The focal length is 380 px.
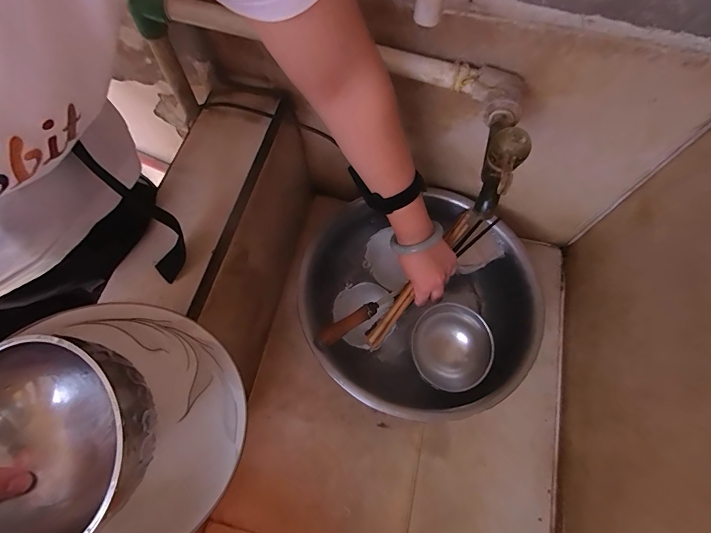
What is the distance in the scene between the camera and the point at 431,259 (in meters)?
0.515

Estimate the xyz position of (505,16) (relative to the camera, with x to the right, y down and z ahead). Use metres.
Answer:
(0.149, -0.248, 0.372)

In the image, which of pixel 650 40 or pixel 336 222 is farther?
pixel 336 222

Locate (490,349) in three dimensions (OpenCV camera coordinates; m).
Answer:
(0.185, 0.114, 0.516)

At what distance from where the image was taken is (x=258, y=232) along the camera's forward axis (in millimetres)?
508

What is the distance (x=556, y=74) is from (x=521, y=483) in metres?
0.542

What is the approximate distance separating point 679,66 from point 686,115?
0.072 meters

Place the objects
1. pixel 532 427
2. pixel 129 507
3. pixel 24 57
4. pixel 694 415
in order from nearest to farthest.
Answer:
pixel 24 57 < pixel 129 507 < pixel 694 415 < pixel 532 427

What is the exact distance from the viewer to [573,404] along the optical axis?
533 millimetres

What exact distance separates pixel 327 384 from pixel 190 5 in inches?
21.05

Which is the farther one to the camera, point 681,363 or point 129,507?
point 681,363

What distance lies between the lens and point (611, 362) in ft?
1.580

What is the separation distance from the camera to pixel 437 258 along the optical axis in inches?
20.45

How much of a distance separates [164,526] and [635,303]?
21.60 inches

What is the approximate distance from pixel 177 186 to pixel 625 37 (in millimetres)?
503

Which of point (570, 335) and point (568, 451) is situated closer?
point (568, 451)

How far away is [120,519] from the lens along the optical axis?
283mm

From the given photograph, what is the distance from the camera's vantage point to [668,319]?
0.411 meters

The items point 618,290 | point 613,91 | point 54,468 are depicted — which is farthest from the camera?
point 618,290

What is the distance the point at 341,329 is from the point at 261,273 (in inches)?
5.80

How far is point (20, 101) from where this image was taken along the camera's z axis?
19.0 centimetres

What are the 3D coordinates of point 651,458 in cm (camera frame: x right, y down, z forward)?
(30.1, 19.5, 38.1)

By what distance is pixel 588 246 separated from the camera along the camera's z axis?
1.999 ft
